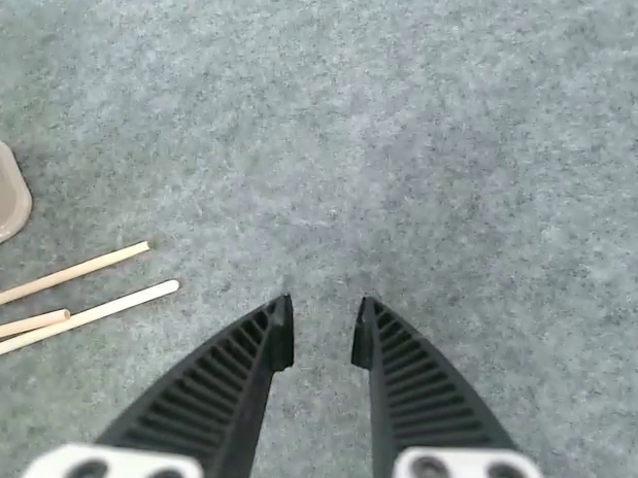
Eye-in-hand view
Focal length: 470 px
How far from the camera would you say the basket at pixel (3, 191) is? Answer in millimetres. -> It's roughly 249 mm from the lens.
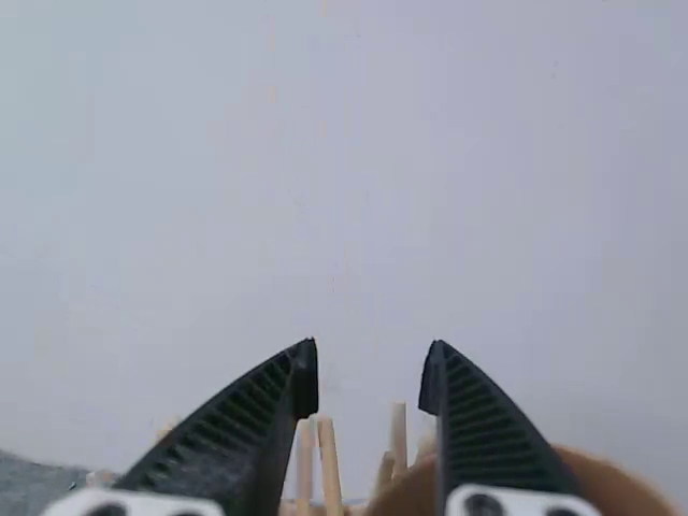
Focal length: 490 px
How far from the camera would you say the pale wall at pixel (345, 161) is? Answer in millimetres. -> It's roughly 306 mm from the lens.
